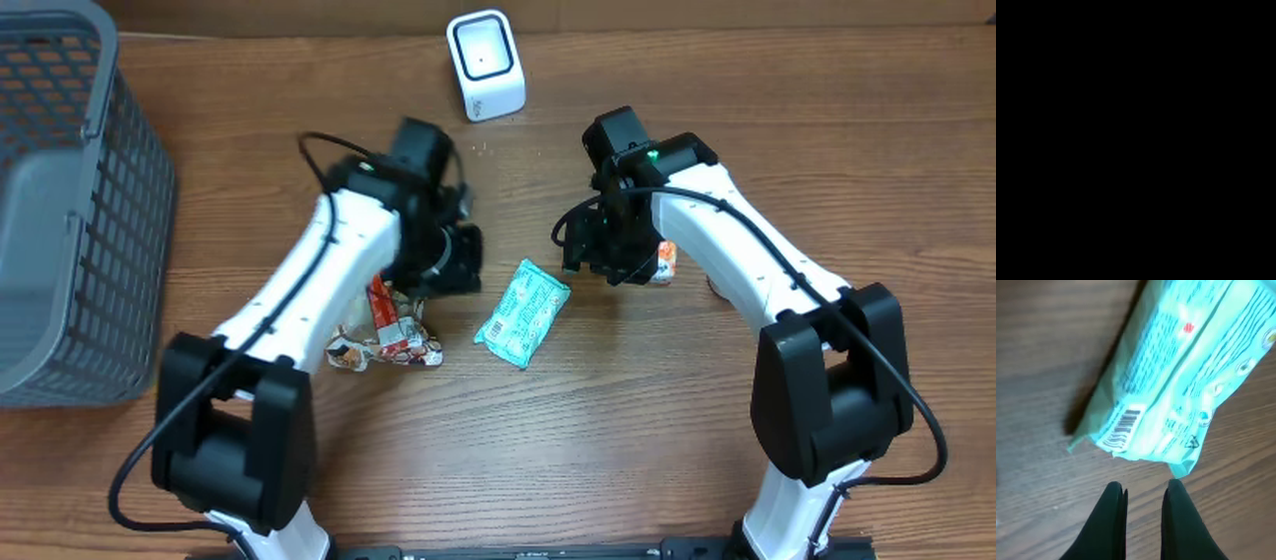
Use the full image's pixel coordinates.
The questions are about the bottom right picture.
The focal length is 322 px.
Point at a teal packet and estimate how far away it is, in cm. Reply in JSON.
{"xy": [1188, 355], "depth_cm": 14.8}
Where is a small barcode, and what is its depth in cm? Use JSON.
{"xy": [1124, 426], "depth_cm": 15.8}
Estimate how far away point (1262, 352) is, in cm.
15.8
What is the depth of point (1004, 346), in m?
0.14
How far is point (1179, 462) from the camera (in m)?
0.18
